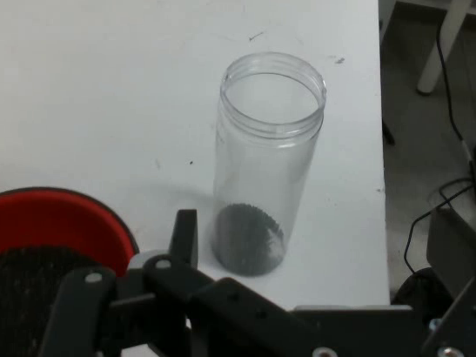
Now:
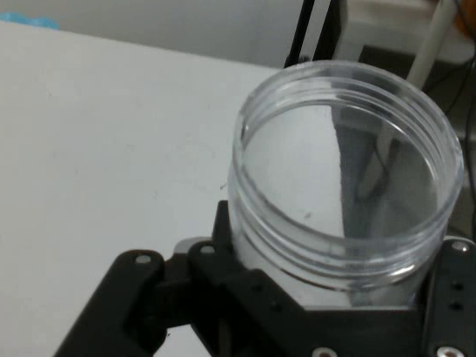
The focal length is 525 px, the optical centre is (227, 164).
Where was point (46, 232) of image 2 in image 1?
[76, 75]
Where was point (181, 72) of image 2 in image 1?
out of view
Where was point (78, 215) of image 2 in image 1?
[107, 61]
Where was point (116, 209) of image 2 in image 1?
[143, 57]
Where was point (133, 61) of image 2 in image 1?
out of view
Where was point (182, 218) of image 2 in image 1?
[208, 66]
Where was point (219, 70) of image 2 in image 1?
out of view
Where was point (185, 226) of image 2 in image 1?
[211, 73]
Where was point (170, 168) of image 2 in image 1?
[199, 21]
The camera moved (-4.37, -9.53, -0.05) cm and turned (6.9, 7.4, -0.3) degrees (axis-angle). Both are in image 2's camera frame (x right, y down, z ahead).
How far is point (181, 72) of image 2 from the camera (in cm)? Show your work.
Same point in image 1: out of view, so can't triangulate
Depth ~ 73.6 cm
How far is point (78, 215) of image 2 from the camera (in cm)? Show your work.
Same point in image 1: (107, 61)
Lens distortion: small
Corrected for the turn = (107, 61) rotated by (-6.9, -7.4, 0.3) degrees = (36, 122)
Disparity in y = 122 - 215 = -93 px
Pixels from centre = 122 - 164 = -42 px
Depth = (focal length * move down - pixels from centre * move ahead) / disparity = (525 * (-9.53) - (-42) * (-0.05)) / (-93) = (-5003.25 - 2.1) / (-93) = -5005.35 / (-93) = 53.8 cm
